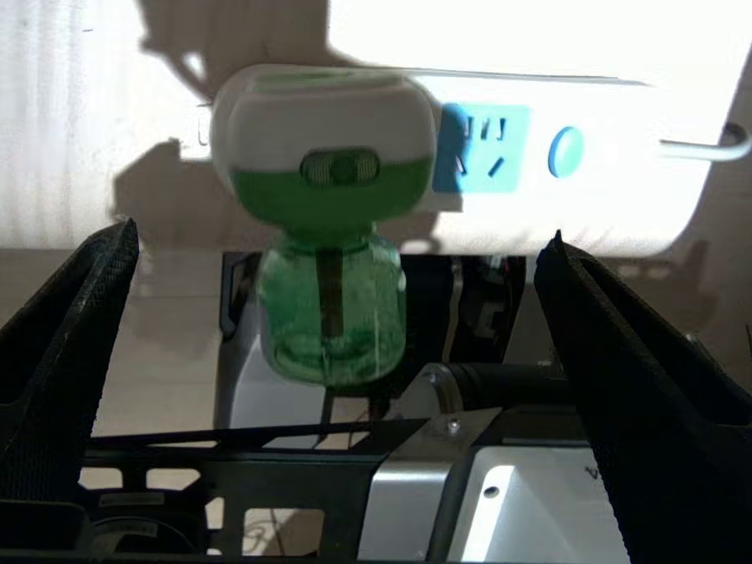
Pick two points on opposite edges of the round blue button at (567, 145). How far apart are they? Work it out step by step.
Actual size ~ 1.9 cm
Endpoints: (560, 177), (571, 127)
Apparent size = sqrt((571 - 560)**2 + (177 - 127)**2) = 51 px
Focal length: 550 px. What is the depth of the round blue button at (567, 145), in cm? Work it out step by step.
Depth = focal length * actual size / apparent size = 550 * 1.9 / 51 = 20.5 cm
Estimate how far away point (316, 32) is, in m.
0.216
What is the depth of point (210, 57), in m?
0.217
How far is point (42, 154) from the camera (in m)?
0.227
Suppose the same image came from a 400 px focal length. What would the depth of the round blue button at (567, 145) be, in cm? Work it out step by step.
Depth = focal length * actual size / apparent size = 400 * 1.9 / 51 = 14.9 cm
